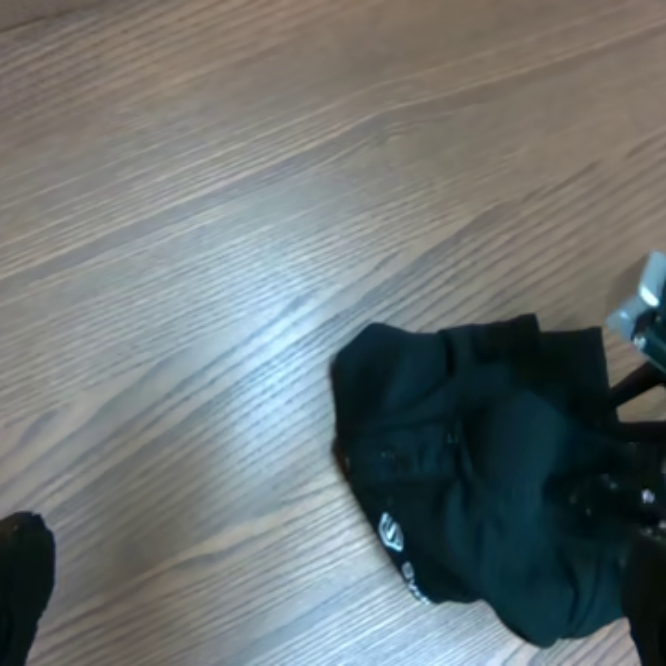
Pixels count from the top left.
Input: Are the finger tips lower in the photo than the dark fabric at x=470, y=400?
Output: Yes.
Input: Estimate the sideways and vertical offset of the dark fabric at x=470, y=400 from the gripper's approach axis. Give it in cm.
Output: Move the gripper 7.9 centimeters right and 12.7 centimeters down.
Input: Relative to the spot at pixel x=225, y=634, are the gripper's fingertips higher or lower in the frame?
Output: The gripper's fingertips are higher in the frame.
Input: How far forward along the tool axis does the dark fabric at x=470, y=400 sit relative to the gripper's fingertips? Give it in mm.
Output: The dark fabric at x=470, y=400: 244 millimeters.
